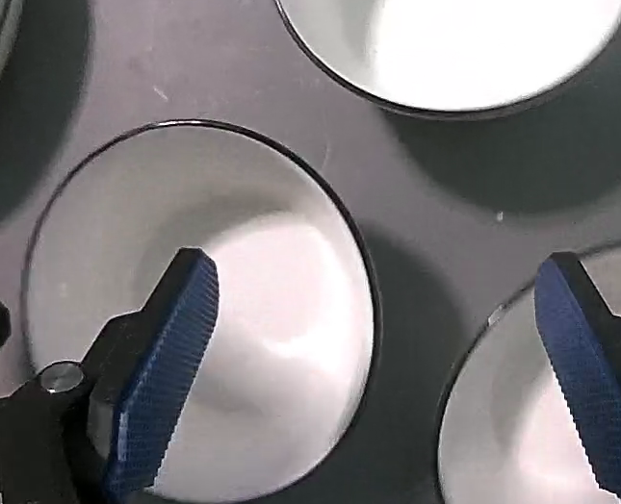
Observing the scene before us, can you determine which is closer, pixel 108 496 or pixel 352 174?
pixel 108 496

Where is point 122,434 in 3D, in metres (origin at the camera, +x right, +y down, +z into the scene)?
(-0.025, 0.025, 0.075)

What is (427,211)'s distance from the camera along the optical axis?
201 mm

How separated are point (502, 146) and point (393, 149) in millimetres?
38

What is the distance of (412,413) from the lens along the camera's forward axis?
0.202 m

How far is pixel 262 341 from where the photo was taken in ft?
0.639

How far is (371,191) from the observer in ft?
0.674

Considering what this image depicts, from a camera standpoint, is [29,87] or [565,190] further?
[29,87]

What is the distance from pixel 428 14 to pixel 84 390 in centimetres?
15.9

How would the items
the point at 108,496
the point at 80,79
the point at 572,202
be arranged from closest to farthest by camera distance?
1. the point at 108,496
2. the point at 572,202
3. the point at 80,79

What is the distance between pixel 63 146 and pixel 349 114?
0.119 meters

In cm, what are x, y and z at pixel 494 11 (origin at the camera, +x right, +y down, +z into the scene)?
(6.2, -8.0, 18.1)

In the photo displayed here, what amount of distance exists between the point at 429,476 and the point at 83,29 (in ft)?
0.731

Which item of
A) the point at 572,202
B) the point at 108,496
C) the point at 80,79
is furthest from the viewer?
the point at 80,79

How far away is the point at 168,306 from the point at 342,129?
4.98 inches

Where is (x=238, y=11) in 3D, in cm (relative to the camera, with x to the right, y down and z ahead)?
(-2.9, -9.1, 21.5)

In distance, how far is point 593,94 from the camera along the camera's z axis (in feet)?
0.615

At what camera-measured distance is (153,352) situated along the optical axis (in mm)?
88

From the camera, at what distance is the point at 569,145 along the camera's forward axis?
19.0 centimetres

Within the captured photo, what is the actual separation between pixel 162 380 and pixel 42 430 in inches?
0.89

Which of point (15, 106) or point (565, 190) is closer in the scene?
point (565, 190)

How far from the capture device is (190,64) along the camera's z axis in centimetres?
21.9

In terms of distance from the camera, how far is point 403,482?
0.203m
